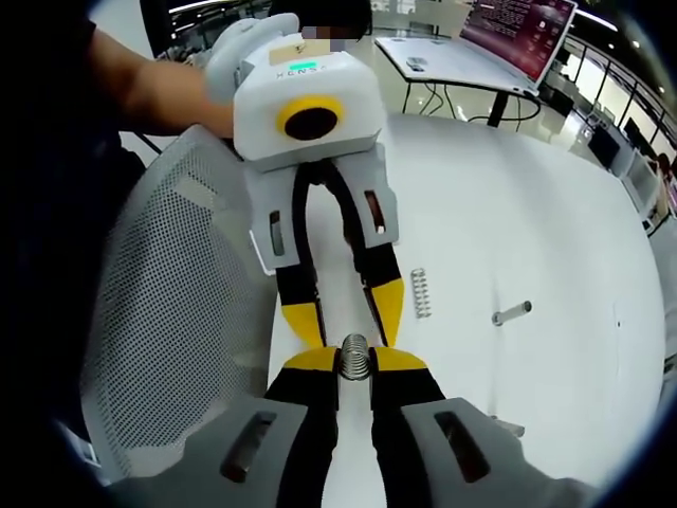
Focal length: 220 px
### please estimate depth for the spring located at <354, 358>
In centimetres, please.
approx. 11.1 centimetres

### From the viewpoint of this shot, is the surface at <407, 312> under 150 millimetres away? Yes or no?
no

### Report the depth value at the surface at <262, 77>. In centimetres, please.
approx. 6.0 centimetres

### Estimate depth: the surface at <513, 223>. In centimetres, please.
approx. 26.2 centimetres

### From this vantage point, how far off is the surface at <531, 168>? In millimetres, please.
approx. 323 millimetres

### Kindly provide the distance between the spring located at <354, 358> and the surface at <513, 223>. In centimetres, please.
approx. 29.8 centimetres

